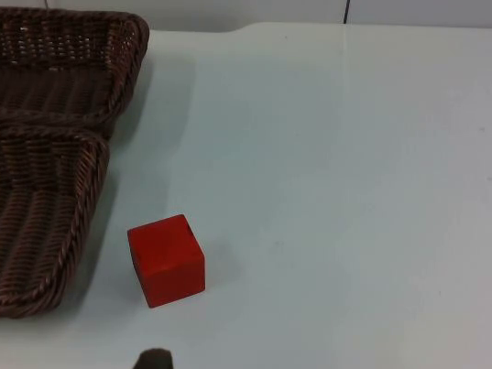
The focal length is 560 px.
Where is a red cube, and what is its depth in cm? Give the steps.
Pixel: (167, 255)
Edge pixels: (155, 221), (181, 298)
Apparent span = √((181 − 155)² + (298 − 221)²) = 81 px
True span ≈ 6.6 cm
Depth = focal length × true span ÷ apparent span = 560 × 6.6 ÷ 81 = 45.6 cm
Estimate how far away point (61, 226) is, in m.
0.503
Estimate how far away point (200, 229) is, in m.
0.510
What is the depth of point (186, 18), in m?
0.750
